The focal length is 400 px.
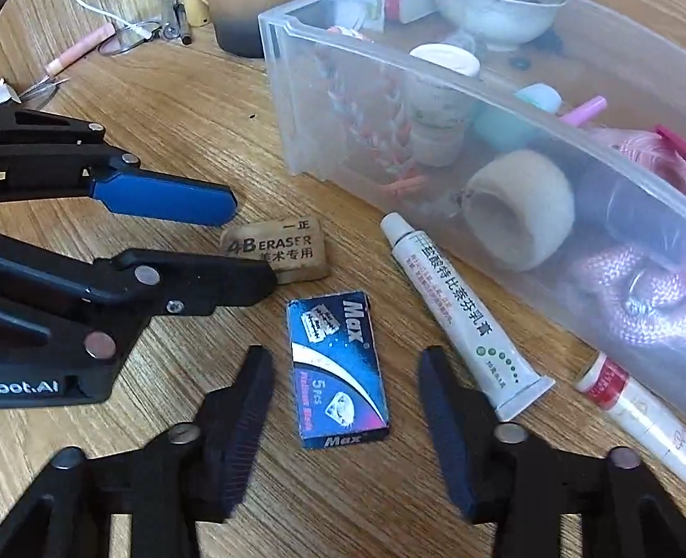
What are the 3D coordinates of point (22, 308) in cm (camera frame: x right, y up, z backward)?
(-6.8, -0.7, -6.5)

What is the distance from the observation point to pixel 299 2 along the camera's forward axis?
4.71 inches

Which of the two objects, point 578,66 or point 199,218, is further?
point 578,66

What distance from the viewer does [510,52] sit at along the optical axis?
20.7 cm

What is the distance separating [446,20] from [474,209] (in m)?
0.154

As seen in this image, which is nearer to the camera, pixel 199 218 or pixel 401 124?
pixel 401 124

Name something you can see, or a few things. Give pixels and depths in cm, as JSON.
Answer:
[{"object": "blue Max blade box", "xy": [338, 368], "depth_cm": 12.1}, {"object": "eraser", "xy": [280, 248], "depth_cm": 14.6}]

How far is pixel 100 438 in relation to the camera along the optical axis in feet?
0.374

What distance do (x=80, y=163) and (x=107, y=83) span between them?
8.06 inches

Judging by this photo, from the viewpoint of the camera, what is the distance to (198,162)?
0.615 ft

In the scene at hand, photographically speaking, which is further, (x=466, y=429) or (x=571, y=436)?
(x=571, y=436)

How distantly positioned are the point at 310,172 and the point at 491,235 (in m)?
0.088

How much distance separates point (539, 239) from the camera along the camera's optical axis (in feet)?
0.365

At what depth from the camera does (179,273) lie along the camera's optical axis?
107mm

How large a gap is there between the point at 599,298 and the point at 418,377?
0.209ft

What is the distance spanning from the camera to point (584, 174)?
0.082 meters

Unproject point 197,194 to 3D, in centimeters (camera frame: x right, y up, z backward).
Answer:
(-5.6, 3.2, -14.4)

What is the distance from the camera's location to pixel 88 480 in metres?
0.062
